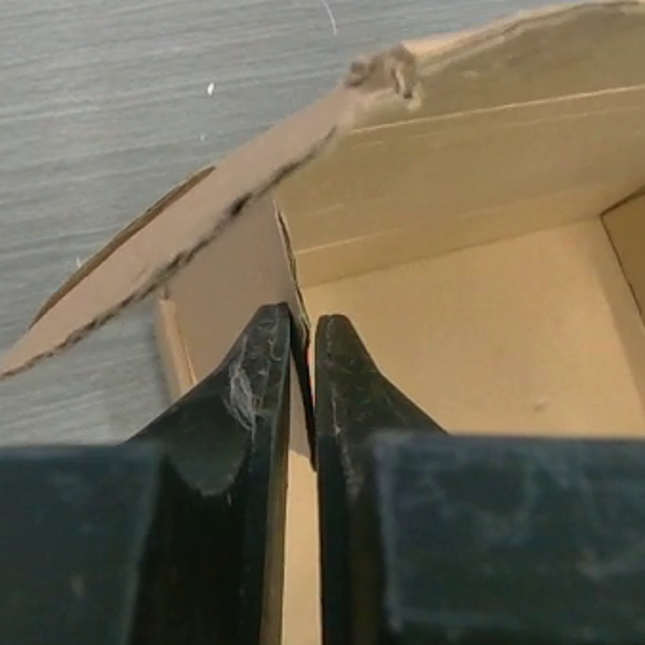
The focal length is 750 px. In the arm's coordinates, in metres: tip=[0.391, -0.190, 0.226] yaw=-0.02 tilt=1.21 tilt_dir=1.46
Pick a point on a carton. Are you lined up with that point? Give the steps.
Carton: at (489, 292)
Spot straight below the gripper: (187, 410)
Offset right in the picture ≈ 0.151 m
Offset up in the picture ≈ 0.064 m
Picture right, in the arm's axes = (cos(yaw), sin(yaw)) = (cos(-0.02), sin(-0.02)) = (1.000, -0.020)
Picture up, in the arm's axes = (-sin(yaw), cos(yaw)) = (0.020, 1.000)
Move = offset right × picture right + offset up × picture up = 0.151 × (1.000, -0.020) + 0.064 × (0.020, 1.000) = (0.152, 0.061) m
New position = tip + move = (0.391, -0.190) + (0.152, 0.061) = (0.543, -0.129) m
Distance to move = √(0.152² + 0.061²) = 0.164 m
Lined up (within 0.02 m)? 0.164 ≥ 0.02, so no
